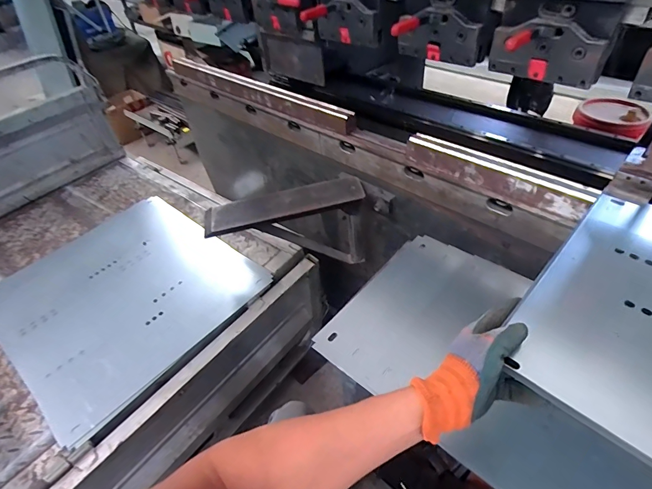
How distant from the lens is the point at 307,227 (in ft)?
4.392

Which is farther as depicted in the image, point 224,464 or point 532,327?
point 532,327

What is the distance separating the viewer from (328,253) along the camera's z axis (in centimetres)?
105.2

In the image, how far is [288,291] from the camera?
98.1 centimetres

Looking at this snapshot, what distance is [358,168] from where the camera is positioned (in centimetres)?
97.5

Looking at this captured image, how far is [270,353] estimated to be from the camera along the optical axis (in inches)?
42.27

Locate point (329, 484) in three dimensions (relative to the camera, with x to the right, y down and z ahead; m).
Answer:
(0.004, 0.235, 0.374)

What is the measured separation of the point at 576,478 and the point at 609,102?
1908 mm

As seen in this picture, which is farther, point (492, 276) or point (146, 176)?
point (146, 176)

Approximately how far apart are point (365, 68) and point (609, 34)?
4.538ft

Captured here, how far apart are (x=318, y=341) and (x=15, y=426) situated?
25.72 inches

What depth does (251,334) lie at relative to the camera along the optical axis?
0.931 meters

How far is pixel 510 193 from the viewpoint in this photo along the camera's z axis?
70.6 cm

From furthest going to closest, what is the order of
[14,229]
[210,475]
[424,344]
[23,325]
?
1. [14,229]
2. [23,325]
3. [424,344]
4. [210,475]

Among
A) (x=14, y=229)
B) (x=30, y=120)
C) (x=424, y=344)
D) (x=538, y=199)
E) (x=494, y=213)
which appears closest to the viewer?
(x=424, y=344)

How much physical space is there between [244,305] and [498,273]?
567 millimetres

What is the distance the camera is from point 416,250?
2.510 ft

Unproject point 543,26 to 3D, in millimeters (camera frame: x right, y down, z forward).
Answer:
(301, -303, 528)

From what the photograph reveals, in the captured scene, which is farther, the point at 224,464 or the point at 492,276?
the point at 492,276

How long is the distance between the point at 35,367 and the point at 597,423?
1.028 m

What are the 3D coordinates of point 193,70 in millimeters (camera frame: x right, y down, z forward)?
(-416, -547, 1198)

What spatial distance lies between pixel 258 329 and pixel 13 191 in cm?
92.0

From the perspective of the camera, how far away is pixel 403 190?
2.983ft
